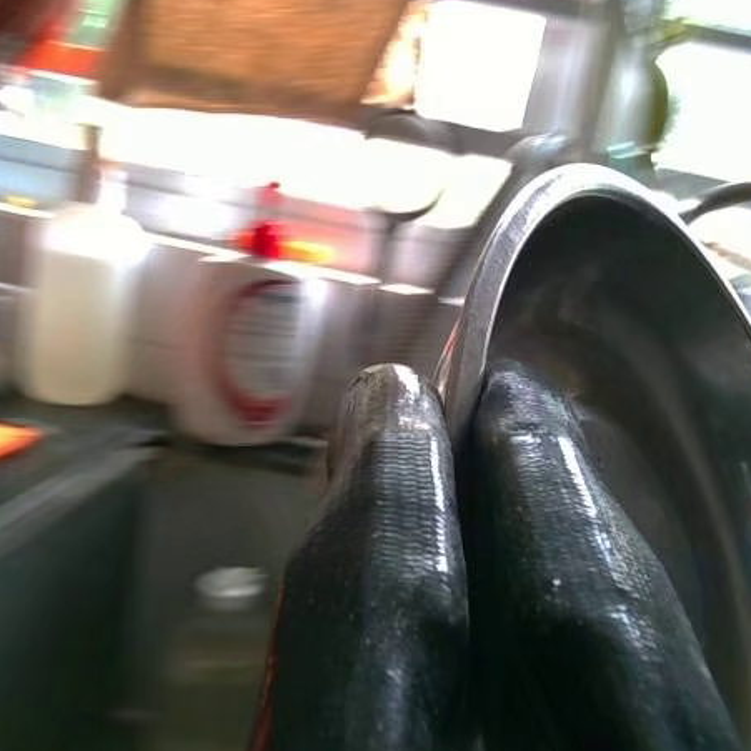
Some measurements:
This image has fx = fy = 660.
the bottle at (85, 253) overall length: 15 cm
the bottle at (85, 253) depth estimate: 47 cm
